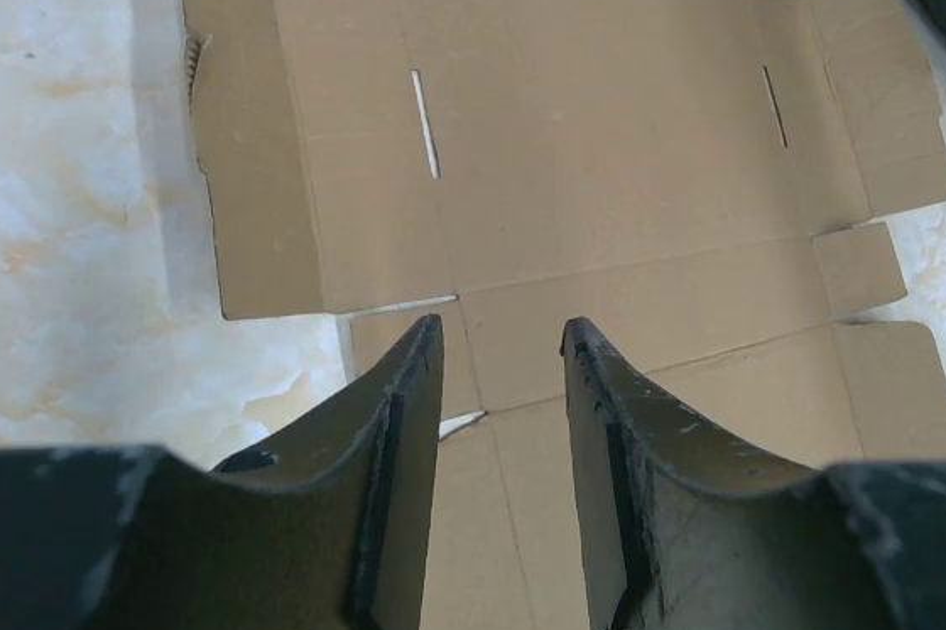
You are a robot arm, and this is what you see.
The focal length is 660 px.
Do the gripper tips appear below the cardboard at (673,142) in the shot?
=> yes
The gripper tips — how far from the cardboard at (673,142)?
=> about 292 millimetres
